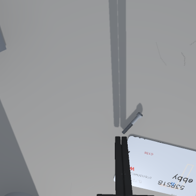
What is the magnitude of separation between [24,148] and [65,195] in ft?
0.215

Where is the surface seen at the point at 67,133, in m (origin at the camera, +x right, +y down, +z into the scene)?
(-0.025, 0.030, 0.194)

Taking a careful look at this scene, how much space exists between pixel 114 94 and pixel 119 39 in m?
0.042

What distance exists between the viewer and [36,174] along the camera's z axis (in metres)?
0.216

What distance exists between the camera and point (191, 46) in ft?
0.502

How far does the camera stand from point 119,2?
0.479 feet

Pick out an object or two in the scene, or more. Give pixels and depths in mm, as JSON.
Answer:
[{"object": "card", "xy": [170, 168], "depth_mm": 199}, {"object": "bolt", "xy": [132, 122], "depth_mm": 179}]

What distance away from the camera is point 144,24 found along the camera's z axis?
0.150 m

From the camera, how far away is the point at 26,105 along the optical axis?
18.6cm

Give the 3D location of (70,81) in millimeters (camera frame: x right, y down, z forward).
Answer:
(-21, -13, 173)

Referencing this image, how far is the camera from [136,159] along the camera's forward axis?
0.198 meters

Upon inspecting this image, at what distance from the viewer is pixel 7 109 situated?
0.620 feet

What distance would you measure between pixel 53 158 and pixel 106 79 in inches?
3.60

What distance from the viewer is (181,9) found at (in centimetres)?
14.4
